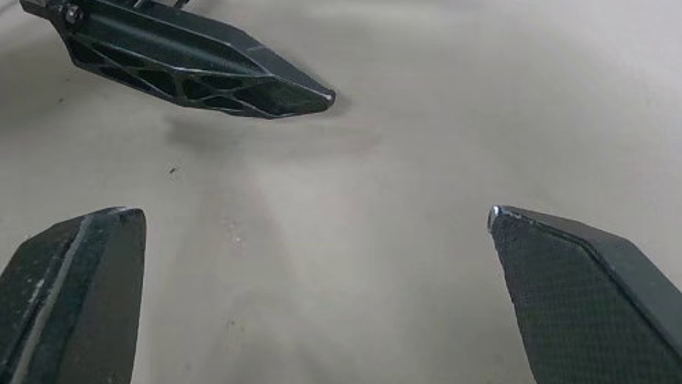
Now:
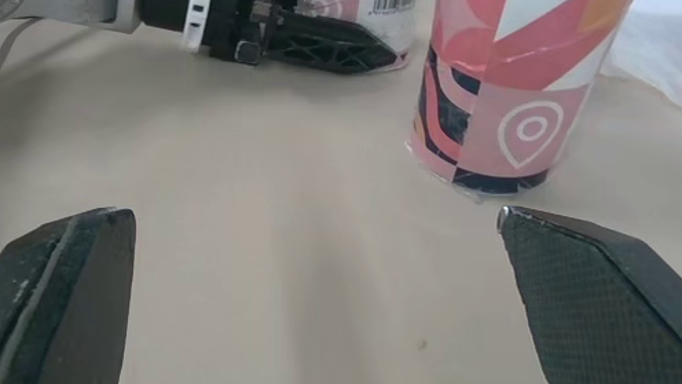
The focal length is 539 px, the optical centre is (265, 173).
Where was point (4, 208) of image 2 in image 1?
hidden
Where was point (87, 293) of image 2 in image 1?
on the gripper
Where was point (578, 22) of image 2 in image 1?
out of view
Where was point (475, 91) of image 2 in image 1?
out of view
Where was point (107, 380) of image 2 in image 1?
on the gripper
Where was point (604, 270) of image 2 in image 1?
on the gripper
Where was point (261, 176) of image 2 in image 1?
out of view
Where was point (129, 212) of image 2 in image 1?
on the gripper
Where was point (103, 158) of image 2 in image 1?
out of view
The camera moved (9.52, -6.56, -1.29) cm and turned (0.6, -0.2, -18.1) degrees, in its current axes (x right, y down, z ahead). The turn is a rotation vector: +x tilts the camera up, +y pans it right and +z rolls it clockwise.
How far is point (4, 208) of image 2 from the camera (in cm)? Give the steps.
Match in image 1: hidden, so can't triangulate
Depth ~ 21.2 cm
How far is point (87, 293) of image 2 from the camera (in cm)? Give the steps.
Match in image 1: it moves with the camera, so can't triangulate
Depth ~ 7.1 cm
